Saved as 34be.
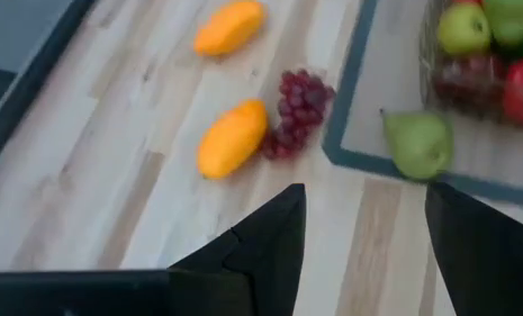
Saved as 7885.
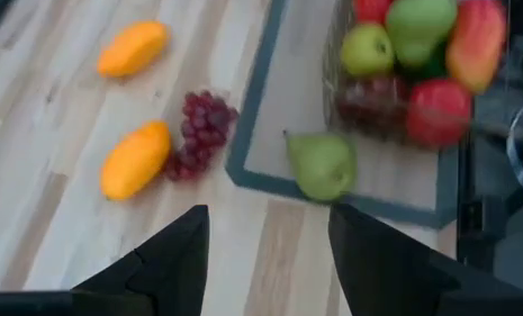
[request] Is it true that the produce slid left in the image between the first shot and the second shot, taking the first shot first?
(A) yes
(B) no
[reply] A
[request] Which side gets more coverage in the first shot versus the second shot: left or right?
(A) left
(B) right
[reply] A
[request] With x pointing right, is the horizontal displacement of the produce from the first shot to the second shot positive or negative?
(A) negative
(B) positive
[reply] A
